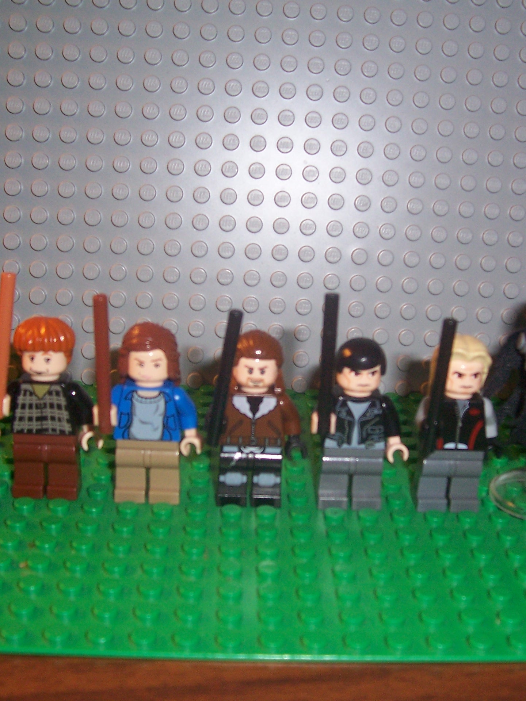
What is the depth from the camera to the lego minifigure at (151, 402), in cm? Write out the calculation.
Edge pixels: (151, 322), (159, 502)
Physical size across the view ≈ 4.2 cm
Size in pixels = √((159 − 151)² + (502 − 322)²) = 180 px
Focal length ≈ 920 px
Distance from the camera = focal length × physical size / size in pixels = 920 × 4.2 / 180 = 21.5 cm
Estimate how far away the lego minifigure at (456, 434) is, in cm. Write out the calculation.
Edge pixels: (472, 335), (425, 511)
Physical size across the view ≈ 4.3 cm
Size in pixels = √((472 − 425)² + (511 − 335)²) = 182 px
Distance from the camera = focal length × physical size / size in pixels = 920 × 4.3 / 182 = 21.7 cm
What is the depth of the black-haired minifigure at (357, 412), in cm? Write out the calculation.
Edge pixels: (373, 340), (353, 509)
Physical size across the view ≈ 4.0 cm
Size in pixels = √((373 − 353)² + (509 − 340)²) = 170 px
Distance from the camera = focal length × physical size / size in pixels = 920 × 4.0 / 170 = 21.6 cm
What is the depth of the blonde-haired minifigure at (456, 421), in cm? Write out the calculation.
Edge pixels: (483, 343), (440, 510)
Physical size across the view ≈ 4.1 cm
Size in pixels = √((483 − 440)² + (510 − 343)²) = 172 px
Distance from the camera = focal length × physical size / size in pixels = 920 × 4.1 / 172 = 21.9 cm
